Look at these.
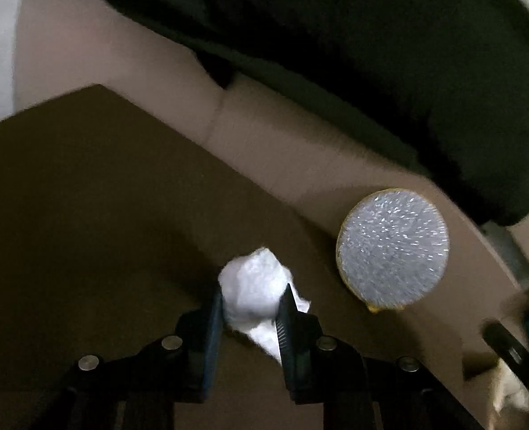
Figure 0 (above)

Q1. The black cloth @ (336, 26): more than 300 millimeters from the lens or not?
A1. no

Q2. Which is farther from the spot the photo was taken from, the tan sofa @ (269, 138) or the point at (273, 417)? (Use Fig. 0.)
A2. the tan sofa @ (269, 138)

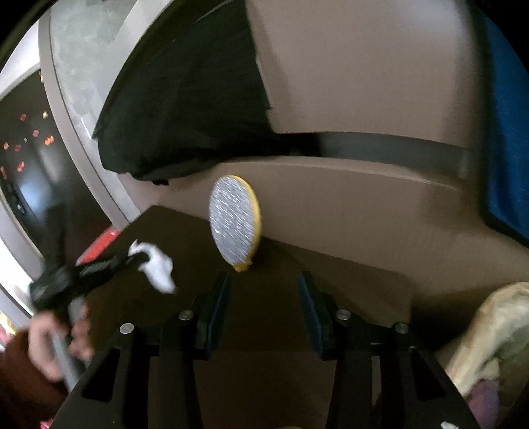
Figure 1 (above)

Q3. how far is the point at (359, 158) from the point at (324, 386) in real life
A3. 183 millimeters

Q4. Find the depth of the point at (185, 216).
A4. 382 millimeters

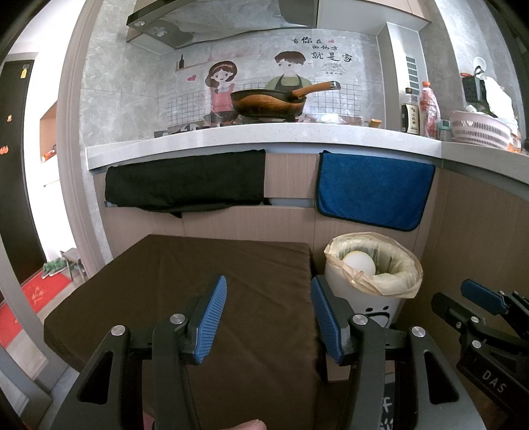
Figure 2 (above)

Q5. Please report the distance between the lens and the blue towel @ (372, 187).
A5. 533 millimeters

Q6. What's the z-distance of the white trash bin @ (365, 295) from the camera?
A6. 382 millimeters

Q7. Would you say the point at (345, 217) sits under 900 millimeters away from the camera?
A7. yes

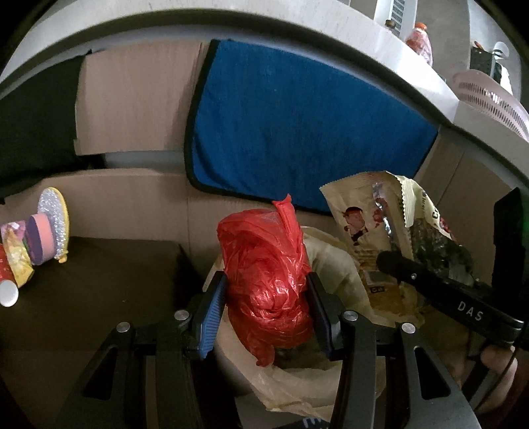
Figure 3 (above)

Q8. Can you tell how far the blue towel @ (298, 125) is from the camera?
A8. 207 millimeters

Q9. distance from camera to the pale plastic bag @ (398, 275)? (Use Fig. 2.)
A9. 381 millimeters

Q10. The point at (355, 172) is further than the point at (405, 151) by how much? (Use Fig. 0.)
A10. 39 millimeters

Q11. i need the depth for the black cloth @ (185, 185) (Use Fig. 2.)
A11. 608 millimeters

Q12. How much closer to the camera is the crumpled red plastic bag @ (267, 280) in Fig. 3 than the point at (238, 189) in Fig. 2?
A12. 498 millimeters

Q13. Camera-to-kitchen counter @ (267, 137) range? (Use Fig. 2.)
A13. 525 millimeters

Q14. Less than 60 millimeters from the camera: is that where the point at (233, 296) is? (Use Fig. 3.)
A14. no

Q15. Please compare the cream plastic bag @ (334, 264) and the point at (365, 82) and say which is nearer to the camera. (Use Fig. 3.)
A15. the point at (365, 82)

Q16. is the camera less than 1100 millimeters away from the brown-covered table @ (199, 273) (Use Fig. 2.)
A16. yes

